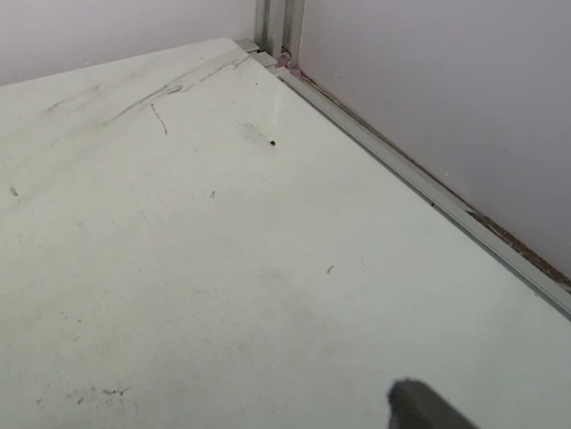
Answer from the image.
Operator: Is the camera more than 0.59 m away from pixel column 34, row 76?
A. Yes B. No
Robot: B.
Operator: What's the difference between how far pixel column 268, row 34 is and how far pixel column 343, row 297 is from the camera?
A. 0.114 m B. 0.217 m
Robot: B.
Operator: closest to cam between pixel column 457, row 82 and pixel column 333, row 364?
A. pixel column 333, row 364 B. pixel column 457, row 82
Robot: A.
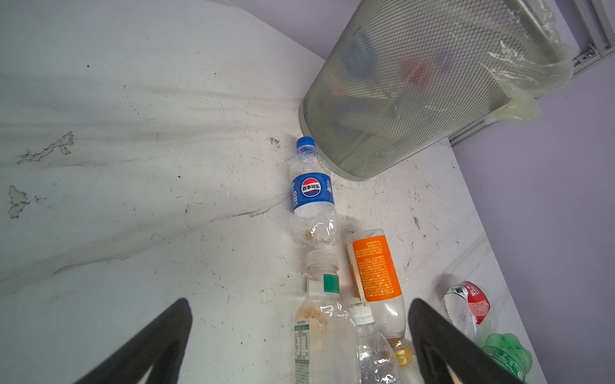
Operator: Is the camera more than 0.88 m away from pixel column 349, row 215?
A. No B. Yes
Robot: A.
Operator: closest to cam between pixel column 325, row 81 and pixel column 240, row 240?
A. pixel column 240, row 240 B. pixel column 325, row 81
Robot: A.
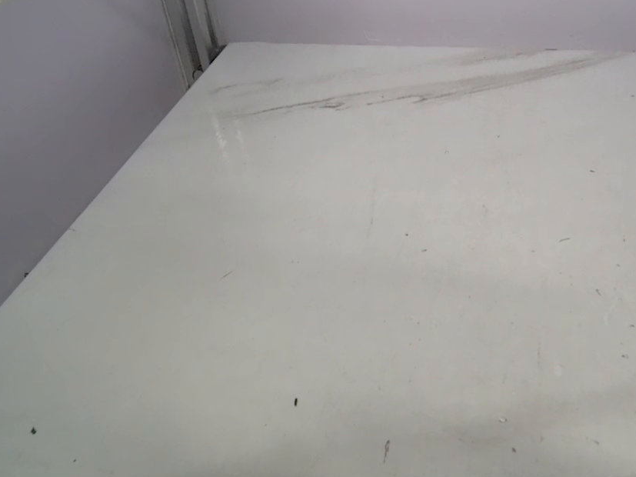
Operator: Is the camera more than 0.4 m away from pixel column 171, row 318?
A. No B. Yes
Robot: A.
